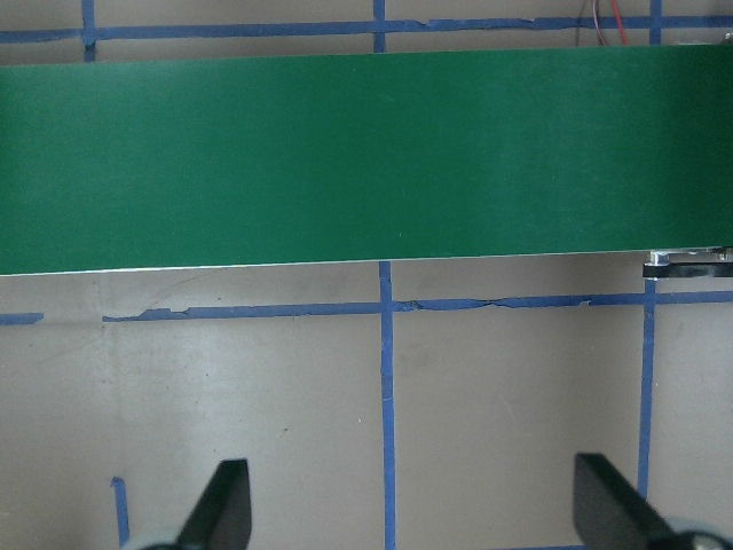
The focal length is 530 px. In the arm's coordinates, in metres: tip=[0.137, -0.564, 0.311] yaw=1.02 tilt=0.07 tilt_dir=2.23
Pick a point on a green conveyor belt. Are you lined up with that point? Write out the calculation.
Green conveyor belt: at (586, 149)
Going straight down, the gripper lands at: (375, 323)
Gap right in the image ~ 0.158 m
Gap up in the image ~ 0.137 m
Image right, in the arm's axes = (cos(yaw), sin(yaw)) = (cos(1.02), sin(1.02)) = (0.523, 0.852)
Image up, in the arm's axes = (-sin(yaw), cos(yaw)) = (-0.852, 0.523)
Move = gap right * image right + gap up * image up = 0.158 * (0.523, 0.852) + 0.137 * (-0.852, 0.523) = (-0.034, 0.206) m
New position = tip + move = (0.137, -0.564) + (-0.034, 0.206) = (0.103, -0.358) m
Length of the move = sqrt((-0.034)**2 + 0.206**2) = 0.209 m
Lined up (within 0.02 m)? 0.209 >= 0.02, so no
